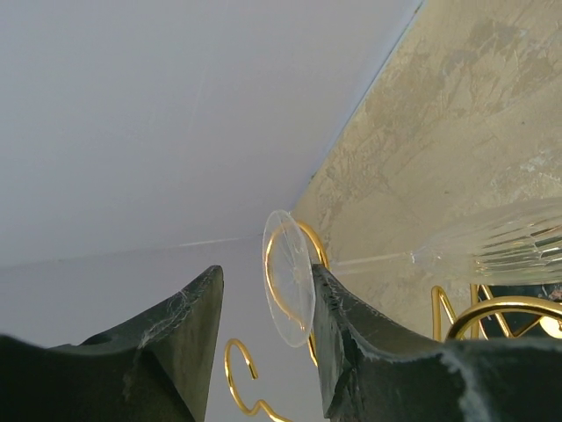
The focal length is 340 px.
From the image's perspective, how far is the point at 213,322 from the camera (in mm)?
127

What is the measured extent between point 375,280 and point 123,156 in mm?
393

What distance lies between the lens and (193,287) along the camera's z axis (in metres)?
0.114

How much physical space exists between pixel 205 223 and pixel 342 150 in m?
0.268

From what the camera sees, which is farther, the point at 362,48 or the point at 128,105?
the point at 362,48

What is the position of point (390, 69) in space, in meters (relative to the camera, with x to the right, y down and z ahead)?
(0.143, -0.197, 0.462)

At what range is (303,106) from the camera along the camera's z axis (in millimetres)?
491

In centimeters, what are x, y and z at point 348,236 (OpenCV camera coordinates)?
(10.2, 3.7, 55.8)

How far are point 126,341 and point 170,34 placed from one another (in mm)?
352

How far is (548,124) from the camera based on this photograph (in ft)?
1.065

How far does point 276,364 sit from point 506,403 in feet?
1.843

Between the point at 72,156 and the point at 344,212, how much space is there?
388 mm

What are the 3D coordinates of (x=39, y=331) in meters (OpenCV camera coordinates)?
(-0.321, 0.153, 0.442)

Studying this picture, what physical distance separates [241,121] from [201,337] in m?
0.397

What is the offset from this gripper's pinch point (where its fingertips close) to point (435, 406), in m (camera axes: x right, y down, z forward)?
(0.026, -0.002, -0.108)

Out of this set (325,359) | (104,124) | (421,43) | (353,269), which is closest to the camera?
(325,359)

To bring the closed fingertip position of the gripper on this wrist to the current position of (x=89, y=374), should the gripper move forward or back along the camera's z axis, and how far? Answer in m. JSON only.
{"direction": "back", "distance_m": 0.102}

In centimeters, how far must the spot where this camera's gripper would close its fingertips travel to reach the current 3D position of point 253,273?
50.7

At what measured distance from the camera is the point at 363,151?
513mm

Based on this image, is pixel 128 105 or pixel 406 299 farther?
pixel 406 299

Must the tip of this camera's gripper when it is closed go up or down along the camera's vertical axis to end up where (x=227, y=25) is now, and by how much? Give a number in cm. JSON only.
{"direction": "up", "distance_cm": 22.4}

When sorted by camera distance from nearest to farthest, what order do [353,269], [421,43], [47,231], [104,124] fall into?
[104,124], [421,43], [47,231], [353,269]

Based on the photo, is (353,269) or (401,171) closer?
(401,171)

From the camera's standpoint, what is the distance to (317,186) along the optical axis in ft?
1.998

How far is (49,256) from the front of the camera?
1.622 feet

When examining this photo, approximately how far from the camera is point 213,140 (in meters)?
0.472

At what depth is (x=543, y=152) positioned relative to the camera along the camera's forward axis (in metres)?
0.329
